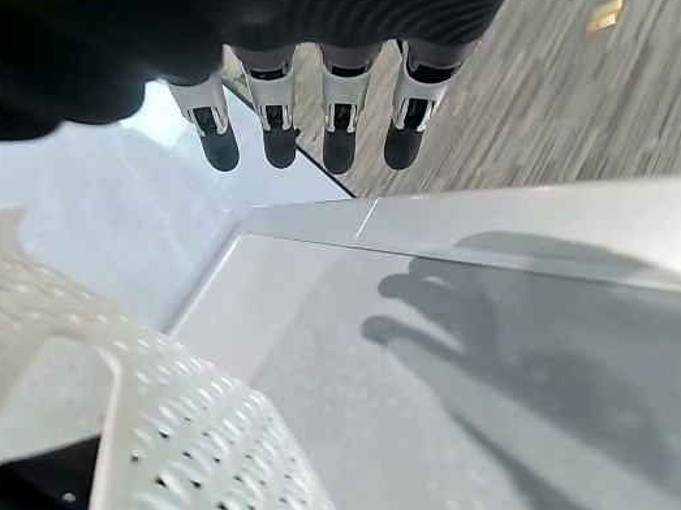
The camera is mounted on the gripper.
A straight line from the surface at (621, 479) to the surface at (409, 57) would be 125 millimeters long.
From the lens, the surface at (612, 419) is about 112 millimeters away.
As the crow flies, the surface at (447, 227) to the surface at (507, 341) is 71 millimeters.
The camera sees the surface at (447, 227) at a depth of 201 millimeters.
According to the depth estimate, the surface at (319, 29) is 76 millimeters from the camera.
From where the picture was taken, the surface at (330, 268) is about 259 millimeters away.
